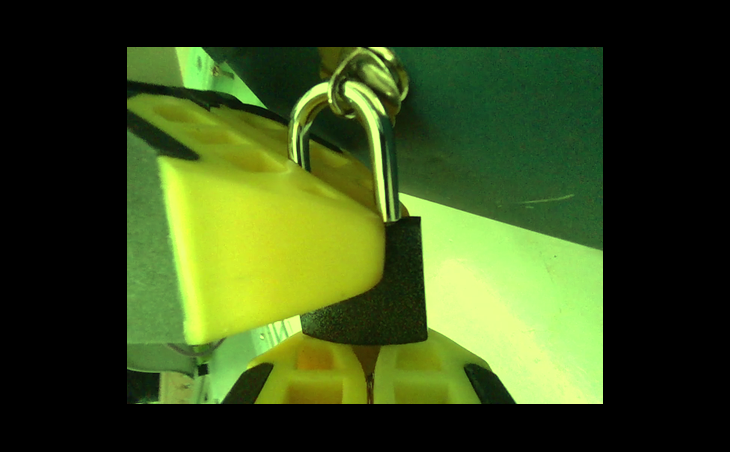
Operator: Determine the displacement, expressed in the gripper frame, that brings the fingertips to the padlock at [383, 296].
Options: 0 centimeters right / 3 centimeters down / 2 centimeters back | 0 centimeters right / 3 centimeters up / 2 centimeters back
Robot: 0 centimeters right / 3 centimeters up / 2 centimeters back
